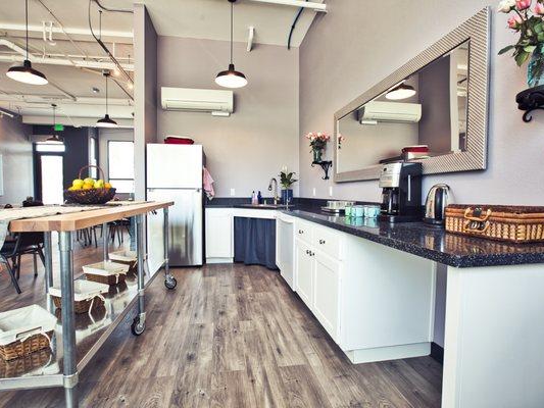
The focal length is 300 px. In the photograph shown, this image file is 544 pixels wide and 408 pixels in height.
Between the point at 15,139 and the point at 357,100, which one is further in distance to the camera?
the point at 15,139

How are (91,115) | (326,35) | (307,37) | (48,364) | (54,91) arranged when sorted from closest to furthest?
(48,364), (326,35), (307,37), (54,91), (91,115)

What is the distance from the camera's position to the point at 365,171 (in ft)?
8.64

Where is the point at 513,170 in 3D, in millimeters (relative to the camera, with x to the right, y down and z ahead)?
(1111, -152, 1356)

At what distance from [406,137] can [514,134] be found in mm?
793

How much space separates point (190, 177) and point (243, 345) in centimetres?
253

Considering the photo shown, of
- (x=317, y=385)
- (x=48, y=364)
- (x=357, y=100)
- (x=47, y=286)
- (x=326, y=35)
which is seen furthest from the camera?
(x=326, y=35)

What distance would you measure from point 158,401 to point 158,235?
270 centimetres

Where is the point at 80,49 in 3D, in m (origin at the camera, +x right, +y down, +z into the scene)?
(-3.10, -2.49, 4.77)

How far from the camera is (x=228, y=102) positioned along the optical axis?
438 centimetres

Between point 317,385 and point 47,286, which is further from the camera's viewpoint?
point 47,286

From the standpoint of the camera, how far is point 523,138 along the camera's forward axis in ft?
4.31

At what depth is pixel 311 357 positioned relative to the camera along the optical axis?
1.90m

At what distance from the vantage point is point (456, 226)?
4.46 feet

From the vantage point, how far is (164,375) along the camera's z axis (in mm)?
1711

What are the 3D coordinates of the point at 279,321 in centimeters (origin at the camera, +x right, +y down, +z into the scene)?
(6, 97, 242)

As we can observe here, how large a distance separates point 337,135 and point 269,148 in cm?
173

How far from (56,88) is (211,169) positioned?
14.8 feet

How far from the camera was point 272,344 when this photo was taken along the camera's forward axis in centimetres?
206

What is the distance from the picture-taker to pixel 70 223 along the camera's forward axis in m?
1.08

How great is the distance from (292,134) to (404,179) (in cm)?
322

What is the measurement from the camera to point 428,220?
1633 millimetres

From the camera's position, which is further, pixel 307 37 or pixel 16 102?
pixel 16 102
